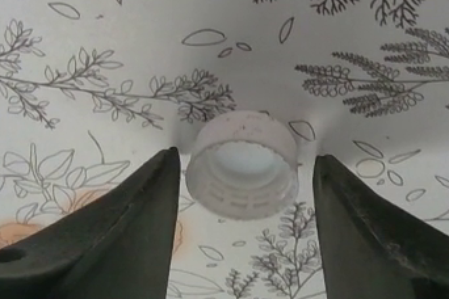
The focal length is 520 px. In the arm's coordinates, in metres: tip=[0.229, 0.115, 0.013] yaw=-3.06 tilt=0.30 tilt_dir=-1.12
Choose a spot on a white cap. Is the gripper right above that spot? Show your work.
White cap: pixel (243, 163)
Going straight down, the gripper lands at: (244, 161)
Offset right in the image ≈ 0.000 m
Offset up in the image ≈ -0.001 m
Image right, in the arm's axes = (cos(yaw), sin(yaw)) = (cos(-3.06), sin(-3.06)) = (-0.997, -0.082)
Image up, in the arm's axes = (-sin(yaw), cos(yaw)) = (0.082, -0.997)
Move = offset right * image right + offset up * image up = 0.000 * (-0.997, -0.082) + (-0.001) * (0.082, -0.997) = (0.000, 0.001) m
Target = tip + move = (0.229, 0.115) + (0.000, 0.001) = (0.229, 0.116) m
Length of the move = sqrt(0.000^2 + 0.001^2) = 0.001 m
Lined up (within 0.02 m)? 0.001 < 0.02, so yes
